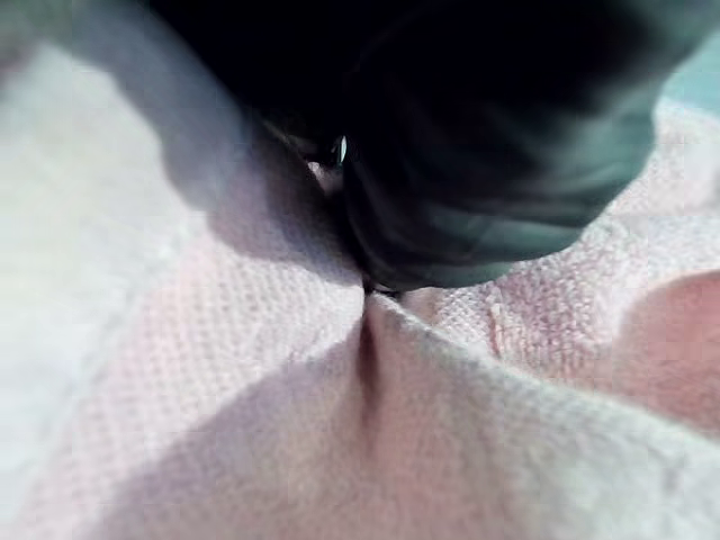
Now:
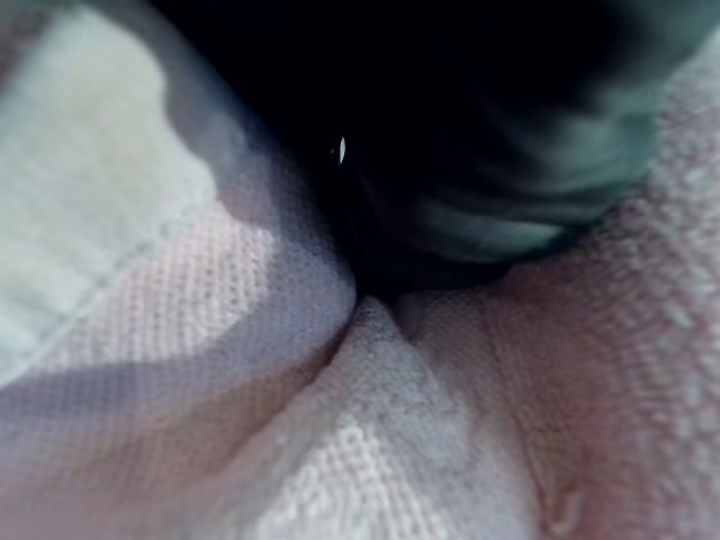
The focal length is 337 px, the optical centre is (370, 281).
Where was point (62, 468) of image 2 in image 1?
out of view
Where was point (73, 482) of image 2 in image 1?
out of view
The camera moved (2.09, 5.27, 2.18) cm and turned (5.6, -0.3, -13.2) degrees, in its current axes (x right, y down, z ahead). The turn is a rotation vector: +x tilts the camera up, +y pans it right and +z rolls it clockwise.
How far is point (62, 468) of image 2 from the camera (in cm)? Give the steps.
In image 1: out of view, so can't triangulate
Depth ≈ 6.8 cm
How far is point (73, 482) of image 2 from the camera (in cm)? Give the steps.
In image 1: out of view, so can't triangulate
Depth ≈ 6.7 cm
